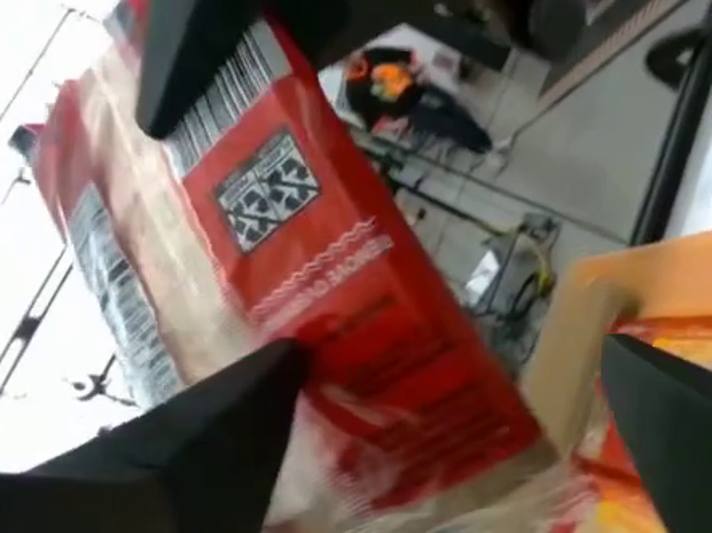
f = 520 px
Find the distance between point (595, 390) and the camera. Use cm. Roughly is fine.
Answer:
37 cm.
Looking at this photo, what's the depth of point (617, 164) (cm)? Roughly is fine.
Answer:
Somewhere near 239 cm.
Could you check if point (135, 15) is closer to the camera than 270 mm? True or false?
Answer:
true
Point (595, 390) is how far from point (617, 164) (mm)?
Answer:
~2366 mm
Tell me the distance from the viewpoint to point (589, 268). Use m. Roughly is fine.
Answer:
It's about 0.37 m away.
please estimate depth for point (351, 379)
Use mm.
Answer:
103 mm or so.
